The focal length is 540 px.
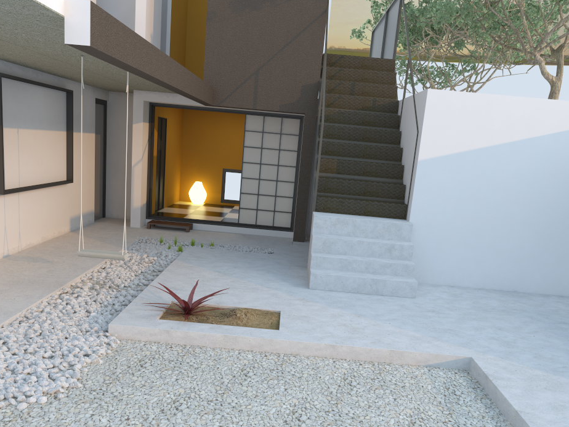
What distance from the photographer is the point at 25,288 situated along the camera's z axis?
5177 mm

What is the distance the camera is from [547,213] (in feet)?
21.2

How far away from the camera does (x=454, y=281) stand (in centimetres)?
658

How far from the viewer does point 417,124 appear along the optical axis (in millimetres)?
6632

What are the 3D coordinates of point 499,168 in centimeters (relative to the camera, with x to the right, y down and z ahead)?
(249, -51, 641)

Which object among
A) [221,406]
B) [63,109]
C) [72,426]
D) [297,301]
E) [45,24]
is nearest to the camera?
[72,426]

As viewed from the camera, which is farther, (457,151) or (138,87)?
(138,87)

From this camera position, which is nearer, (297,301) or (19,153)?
(297,301)

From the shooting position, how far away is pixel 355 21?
66.0ft

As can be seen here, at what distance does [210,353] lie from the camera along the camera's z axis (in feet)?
13.4

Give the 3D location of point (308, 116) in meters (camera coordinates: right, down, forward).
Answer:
(0.37, -1.47, 8.47)

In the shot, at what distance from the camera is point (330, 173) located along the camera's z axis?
7.13 meters

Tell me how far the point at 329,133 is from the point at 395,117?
0.97 metres

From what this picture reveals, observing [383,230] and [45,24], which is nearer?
[45,24]

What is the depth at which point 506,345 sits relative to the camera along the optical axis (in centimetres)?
454

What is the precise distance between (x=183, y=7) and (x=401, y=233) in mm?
7380

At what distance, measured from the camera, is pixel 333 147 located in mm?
7335

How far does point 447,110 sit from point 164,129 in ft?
19.0

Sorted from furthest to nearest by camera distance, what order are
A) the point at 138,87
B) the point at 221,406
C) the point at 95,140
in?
1. the point at 95,140
2. the point at 138,87
3. the point at 221,406

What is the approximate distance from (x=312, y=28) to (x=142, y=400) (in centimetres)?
651

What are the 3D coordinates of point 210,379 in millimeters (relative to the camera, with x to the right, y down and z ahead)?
(-509, 1137, 3630)

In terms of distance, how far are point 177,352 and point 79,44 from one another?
7.28ft

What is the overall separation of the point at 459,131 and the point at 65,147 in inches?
210
